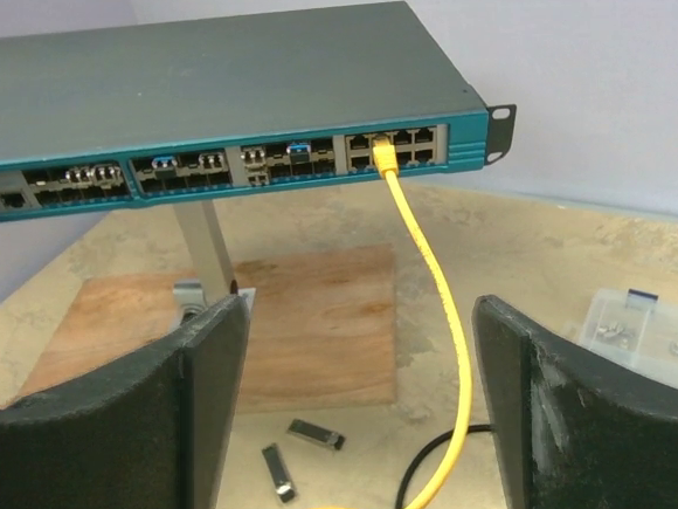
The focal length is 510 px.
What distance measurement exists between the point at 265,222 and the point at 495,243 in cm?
33.1

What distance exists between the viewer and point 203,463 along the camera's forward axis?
0.409 feet

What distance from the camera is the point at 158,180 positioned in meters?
0.328

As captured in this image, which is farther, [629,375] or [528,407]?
[528,407]

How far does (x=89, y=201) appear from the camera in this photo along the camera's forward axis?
0.332m

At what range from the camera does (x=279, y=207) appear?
0.775 metres

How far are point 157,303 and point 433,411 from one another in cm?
37.8

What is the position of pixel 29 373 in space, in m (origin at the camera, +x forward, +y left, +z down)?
(0.636, 0.377, 0.146)

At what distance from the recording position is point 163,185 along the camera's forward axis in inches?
13.00

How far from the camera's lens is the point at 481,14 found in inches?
22.80

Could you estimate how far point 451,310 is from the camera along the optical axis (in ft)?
0.866

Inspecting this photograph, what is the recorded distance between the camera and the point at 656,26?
1.622 ft

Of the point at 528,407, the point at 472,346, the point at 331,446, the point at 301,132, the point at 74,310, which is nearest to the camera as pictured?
the point at 528,407

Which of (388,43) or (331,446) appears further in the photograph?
(331,446)

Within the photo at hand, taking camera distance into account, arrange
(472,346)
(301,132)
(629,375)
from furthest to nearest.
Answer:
(472,346), (301,132), (629,375)

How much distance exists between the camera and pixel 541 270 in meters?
0.575

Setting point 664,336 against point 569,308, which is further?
point 569,308

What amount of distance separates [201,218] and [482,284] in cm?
31.7

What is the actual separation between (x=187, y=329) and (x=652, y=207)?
2.157 feet

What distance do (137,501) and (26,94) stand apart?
1.306 feet

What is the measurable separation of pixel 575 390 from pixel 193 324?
0.290 feet

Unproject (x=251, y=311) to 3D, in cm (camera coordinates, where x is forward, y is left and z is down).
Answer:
(61.1, 10.3, 6.8)

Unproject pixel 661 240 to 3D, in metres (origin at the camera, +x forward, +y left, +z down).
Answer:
(0.568, -0.375, -0.016)
